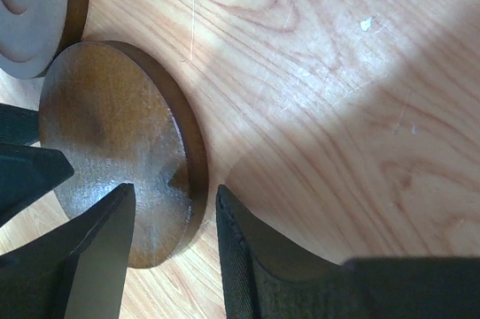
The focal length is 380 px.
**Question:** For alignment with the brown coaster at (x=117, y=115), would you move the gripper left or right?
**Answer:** left

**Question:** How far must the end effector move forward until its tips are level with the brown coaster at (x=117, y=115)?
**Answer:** 3.2 centimeters

